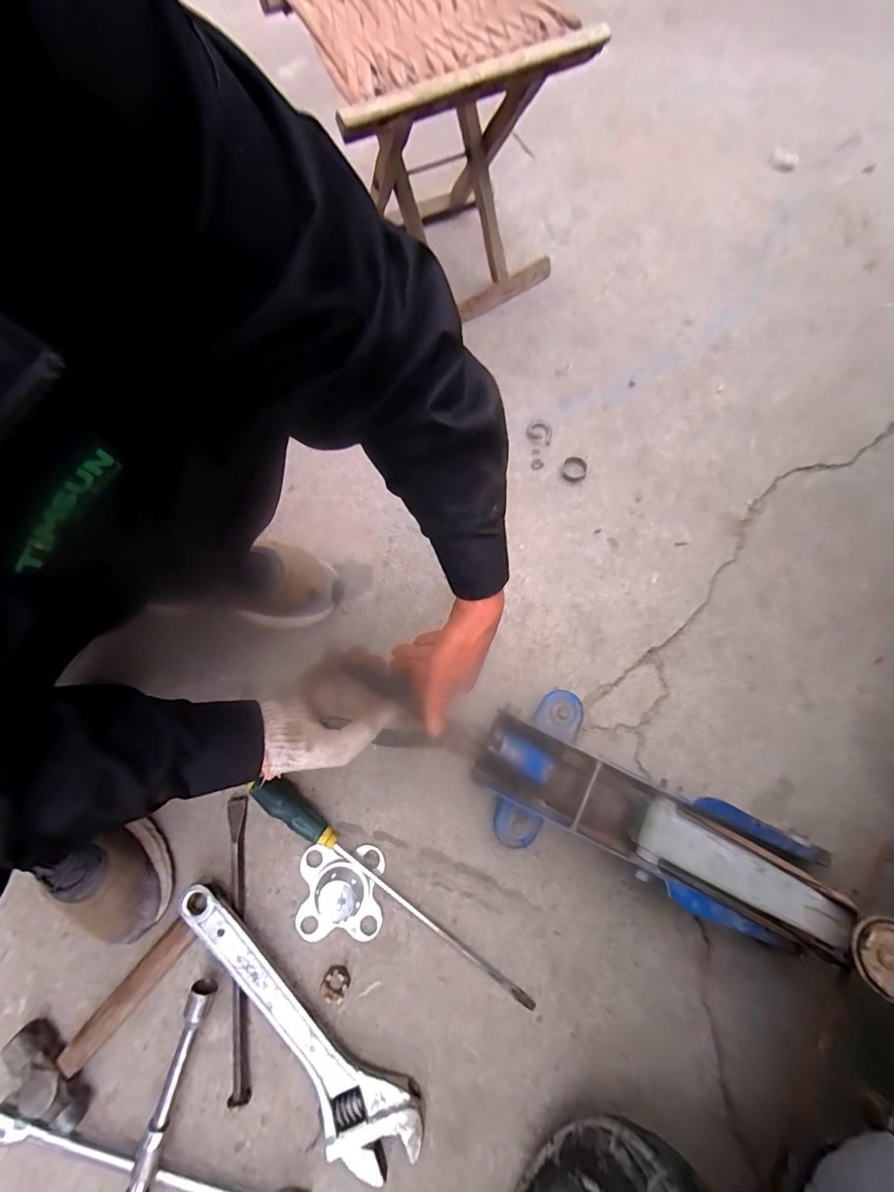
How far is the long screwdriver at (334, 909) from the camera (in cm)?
50.3
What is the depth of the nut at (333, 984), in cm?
48.4
